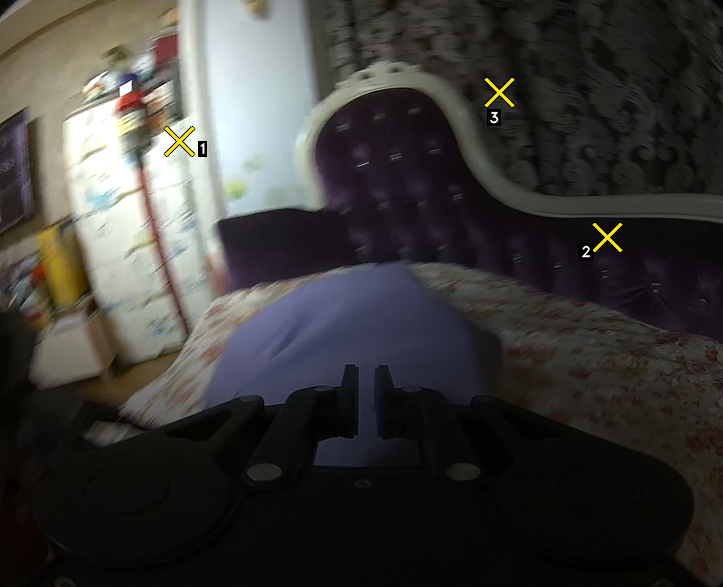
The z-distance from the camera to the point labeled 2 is 40.8 cm.
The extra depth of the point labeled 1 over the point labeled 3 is 48.4 cm.
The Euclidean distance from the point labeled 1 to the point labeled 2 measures 129.7 cm.
